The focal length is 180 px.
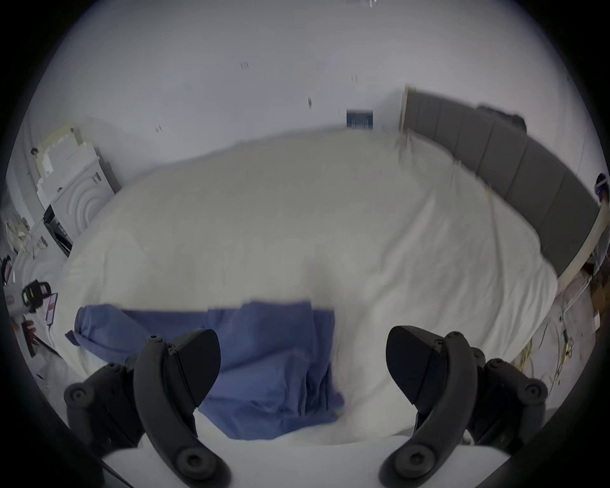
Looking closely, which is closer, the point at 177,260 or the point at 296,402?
the point at 296,402

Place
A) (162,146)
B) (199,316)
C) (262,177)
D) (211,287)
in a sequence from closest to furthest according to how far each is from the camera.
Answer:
(199,316) < (211,287) < (262,177) < (162,146)

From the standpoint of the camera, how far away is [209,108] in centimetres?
75.4

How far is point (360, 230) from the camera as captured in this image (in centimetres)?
35.7

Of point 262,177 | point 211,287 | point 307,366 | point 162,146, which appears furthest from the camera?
point 162,146

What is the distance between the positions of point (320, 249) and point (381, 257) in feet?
0.38

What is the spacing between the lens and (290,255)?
0.33 metres

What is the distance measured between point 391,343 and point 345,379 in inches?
5.98

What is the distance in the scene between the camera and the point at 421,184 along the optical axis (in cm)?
45.7

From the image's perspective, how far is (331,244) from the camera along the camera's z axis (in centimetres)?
34.0

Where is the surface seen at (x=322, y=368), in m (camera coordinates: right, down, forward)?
(0.022, 0.152, 0.188)

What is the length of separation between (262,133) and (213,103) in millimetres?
358

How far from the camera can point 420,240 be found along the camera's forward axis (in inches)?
12.90

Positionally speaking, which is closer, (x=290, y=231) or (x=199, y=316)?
(x=199, y=316)

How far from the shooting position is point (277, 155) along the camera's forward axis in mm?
653

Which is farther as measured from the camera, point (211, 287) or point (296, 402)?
point (211, 287)

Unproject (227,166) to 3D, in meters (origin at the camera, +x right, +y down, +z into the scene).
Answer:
(-0.311, -0.310, 0.640)

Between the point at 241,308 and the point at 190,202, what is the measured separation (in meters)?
0.42

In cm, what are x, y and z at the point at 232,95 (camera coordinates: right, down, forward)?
(-40.6, -83.2, 73.2)

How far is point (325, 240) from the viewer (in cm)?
34.6

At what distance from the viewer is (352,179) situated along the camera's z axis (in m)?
0.48

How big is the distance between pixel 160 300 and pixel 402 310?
43.2 cm

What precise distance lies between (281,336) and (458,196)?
0.60 meters
